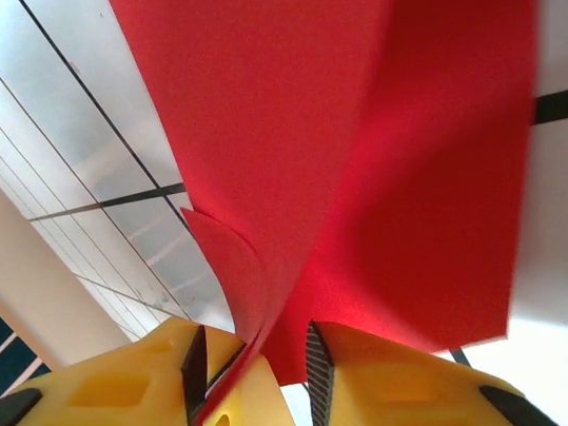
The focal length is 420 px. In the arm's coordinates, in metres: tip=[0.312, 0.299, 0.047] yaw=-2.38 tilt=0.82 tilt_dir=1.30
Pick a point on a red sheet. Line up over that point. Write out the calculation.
Red sheet: pixel (339, 82)
Going straight down, the gripper lands at: (330, 261)
Offset right in the picture ~ -0.006 m (as if seen from straight overhead; perspective puts the point's pixel right of the landing spot)
Offset up in the picture ~ 0.050 m
Picture right, in the arm's axes = (cos(yaw), sin(yaw)) = (cos(-2.38), sin(-2.38)) = (-0.724, -0.690)
Picture up, in the arm's axes = (-sin(yaw), cos(yaw)) = (0.690, -0.724)
Move = offset right * picture right + offset up * picture up = -0.006 * (-0.724, -0.690) + 0.050 * (0.690, -0.724) = (0.039, -0.032) m
New position = tip + move = (0.312, 0.299) + (0.039, -0.032) = (0.351, 0.267) m
Distance to move = sqrt(0.039**2 + (-0.032)**2) = 0.050 m
Lined up before the move (within 0.02 m)? 0.050 >= 0.02, so no
